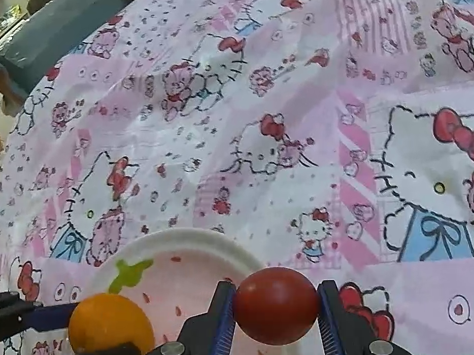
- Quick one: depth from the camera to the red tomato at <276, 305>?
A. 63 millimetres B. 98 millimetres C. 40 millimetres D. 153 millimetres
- B.
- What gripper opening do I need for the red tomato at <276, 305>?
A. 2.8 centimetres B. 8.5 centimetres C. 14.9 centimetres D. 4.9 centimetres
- A.
